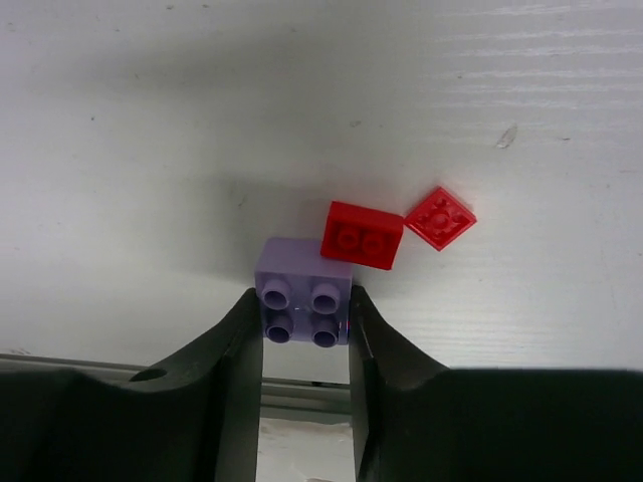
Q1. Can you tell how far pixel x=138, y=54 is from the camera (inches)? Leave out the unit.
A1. 4.5

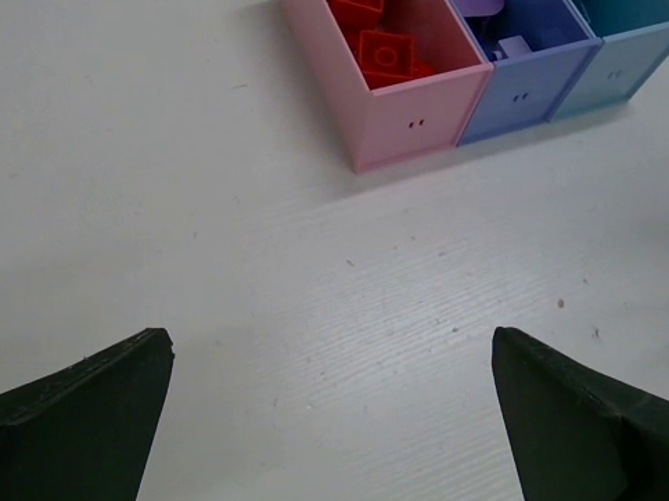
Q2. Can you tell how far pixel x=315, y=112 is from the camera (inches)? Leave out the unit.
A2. 14.7

